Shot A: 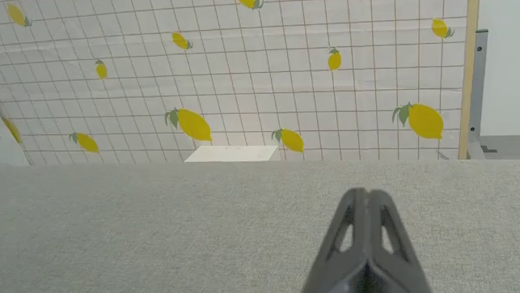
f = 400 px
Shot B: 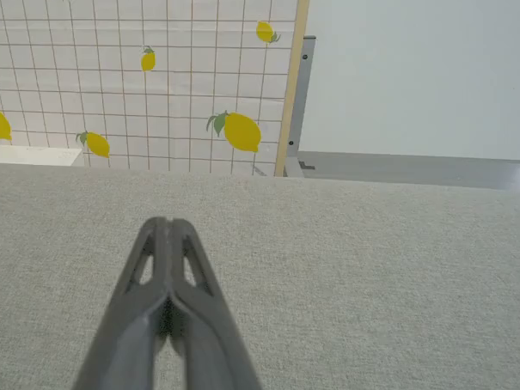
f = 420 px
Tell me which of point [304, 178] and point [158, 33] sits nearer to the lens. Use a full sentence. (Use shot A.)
Between point [158, 33] and point [304, 178], the nearer to the camera turns out to be point [304, 178].
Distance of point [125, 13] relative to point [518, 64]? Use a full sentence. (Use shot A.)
The distance of point [518, 64] from point [125, 13] is about 95.9cm.
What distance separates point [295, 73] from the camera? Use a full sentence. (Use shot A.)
The distance from the camera to point [295, 73] comes out to 94.4cm.
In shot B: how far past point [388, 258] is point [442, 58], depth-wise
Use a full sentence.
Compared with point [388, 258], point [442, 58] is farther from the lens by 71.3cm.
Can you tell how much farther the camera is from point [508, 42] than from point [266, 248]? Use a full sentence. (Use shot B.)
Taking point [266, 248] as the reference, point [508, 42] is farther away by 71.7cm.
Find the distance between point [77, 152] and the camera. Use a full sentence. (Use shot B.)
Point [77, 152] sits 94.3cm from the camera.
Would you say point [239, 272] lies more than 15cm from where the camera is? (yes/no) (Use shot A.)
Yes.
